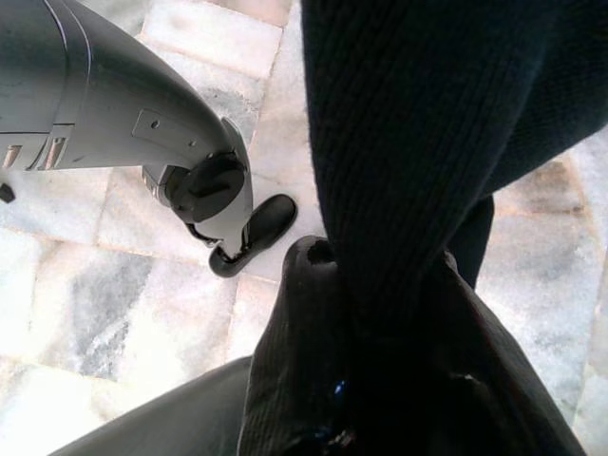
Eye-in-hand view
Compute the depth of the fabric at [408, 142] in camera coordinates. 56 millimeters
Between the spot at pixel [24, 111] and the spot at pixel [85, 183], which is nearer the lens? the spot at pixel [24, 111]
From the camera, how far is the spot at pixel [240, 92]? 730 millimeters
